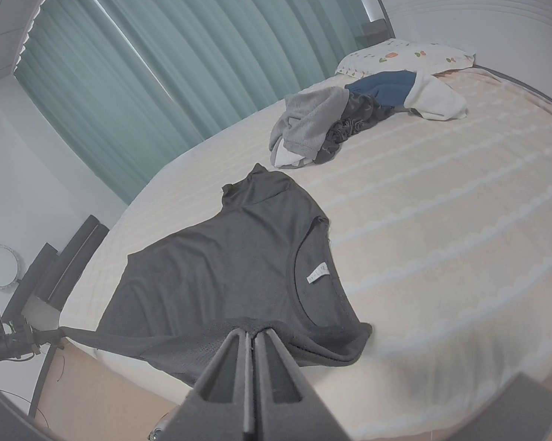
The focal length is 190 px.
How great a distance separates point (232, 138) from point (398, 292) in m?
1.027

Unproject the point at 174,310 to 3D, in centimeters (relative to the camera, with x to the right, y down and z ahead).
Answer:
(-18.1, 16.5, 30.1)

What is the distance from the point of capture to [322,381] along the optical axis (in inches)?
6.18

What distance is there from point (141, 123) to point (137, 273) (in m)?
1.750

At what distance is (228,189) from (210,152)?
0.637 meters

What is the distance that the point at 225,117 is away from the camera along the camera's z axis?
1.520 m

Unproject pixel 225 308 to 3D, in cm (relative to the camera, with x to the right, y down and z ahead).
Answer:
(-7.3, 13.1, 26.4)

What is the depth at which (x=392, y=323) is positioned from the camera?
17.0cm

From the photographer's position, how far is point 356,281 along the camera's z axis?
0.225 m

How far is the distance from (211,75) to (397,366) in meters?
1.815

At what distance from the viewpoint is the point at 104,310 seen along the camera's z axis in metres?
0.401

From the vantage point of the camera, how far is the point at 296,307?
225 mm

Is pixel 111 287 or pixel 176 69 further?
pixel 176 69

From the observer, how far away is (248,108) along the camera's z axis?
58.10 inches

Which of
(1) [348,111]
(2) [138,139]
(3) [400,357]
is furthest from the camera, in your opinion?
(2) [138,139]

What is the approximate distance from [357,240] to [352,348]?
5.74 inches

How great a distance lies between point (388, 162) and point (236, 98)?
1489mm

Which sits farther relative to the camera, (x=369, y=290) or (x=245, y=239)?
(x=245, y=239)

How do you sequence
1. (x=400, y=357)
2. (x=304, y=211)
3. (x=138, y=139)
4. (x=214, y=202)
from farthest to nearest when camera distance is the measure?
(x=138, y=139)
(x=214, y=202)
(x=304, y=211)
(x=400, y=357)

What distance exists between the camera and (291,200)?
1.250 feet

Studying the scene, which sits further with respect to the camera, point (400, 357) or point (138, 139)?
point (138, 139)

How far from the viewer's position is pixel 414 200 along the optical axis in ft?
0.854

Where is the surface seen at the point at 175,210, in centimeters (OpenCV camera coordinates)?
(-35.7, -3.9, 63.5)
